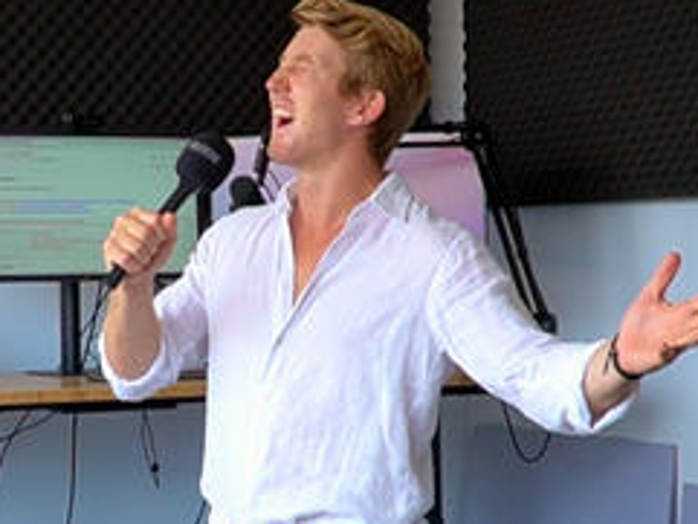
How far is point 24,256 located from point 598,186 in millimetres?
1296

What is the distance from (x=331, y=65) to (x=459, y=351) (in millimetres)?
490

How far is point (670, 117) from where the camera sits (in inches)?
149

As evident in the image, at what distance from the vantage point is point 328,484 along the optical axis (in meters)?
2.48

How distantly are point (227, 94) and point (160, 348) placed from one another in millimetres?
1671

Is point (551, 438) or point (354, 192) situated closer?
point (354, 192)

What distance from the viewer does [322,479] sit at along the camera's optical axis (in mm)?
2488

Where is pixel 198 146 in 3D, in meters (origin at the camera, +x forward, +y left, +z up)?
(2.64, 0.23, 0.17)

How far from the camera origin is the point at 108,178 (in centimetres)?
384

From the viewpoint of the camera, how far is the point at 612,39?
3.97 metres

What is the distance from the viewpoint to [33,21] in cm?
409

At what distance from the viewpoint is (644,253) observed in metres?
3.91

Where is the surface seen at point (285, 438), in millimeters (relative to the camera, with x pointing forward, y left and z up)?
(2501, 91, -253)

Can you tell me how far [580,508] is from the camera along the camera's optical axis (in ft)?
13.2

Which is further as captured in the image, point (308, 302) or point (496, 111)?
point (496, 111)

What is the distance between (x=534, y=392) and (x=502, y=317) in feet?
0.54

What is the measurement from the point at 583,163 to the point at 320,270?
1.61 meters

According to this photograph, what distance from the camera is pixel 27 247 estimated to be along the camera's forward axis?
379cm

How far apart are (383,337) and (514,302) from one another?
0.64 feet

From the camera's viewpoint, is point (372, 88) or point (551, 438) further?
point (551, 438)

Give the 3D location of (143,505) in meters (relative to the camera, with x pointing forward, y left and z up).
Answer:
(4.27, 0.50, -0.60)
